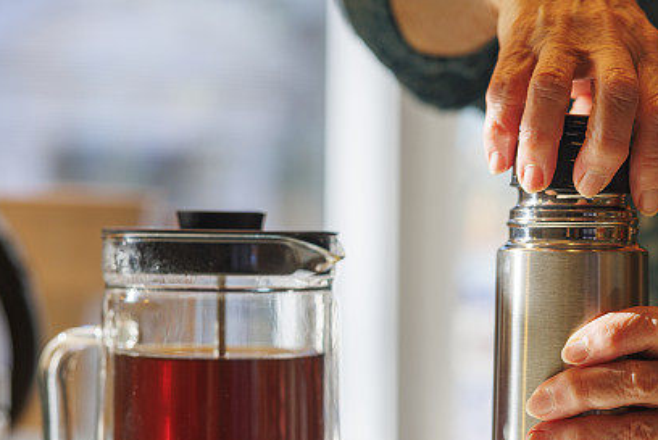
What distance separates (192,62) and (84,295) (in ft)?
3.85

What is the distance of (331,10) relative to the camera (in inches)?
132

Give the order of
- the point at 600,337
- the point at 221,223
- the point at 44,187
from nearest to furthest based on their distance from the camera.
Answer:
the point at 600,337, the point at 221,223, the point at 44,187

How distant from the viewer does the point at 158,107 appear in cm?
317

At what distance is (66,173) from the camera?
3090 millimetres

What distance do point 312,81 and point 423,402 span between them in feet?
2.66

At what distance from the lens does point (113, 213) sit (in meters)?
2.08

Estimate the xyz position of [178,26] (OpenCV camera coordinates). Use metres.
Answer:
(-0.33, -0.43, 3.17)

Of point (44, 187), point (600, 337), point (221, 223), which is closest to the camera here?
point (600, 337)

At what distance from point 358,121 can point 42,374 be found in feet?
8.90

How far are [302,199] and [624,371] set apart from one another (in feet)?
9.25

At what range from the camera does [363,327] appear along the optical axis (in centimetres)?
338

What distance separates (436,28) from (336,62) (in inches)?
99.5

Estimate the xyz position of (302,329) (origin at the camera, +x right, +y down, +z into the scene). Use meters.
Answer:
(-0.01, 0.05, 0.66)

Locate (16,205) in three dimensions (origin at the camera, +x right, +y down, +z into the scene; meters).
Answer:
(-0.44, -0.02, 2.03)

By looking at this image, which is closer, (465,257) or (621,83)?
(621,83)

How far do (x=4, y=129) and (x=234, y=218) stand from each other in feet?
8.11

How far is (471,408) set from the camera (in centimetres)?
344

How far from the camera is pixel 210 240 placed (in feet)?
2.07

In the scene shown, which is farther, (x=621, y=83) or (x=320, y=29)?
(x=320, y=29)

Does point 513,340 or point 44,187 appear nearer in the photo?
point 513,340

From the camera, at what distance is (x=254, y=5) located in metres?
3.26

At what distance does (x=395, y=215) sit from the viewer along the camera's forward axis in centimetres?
336
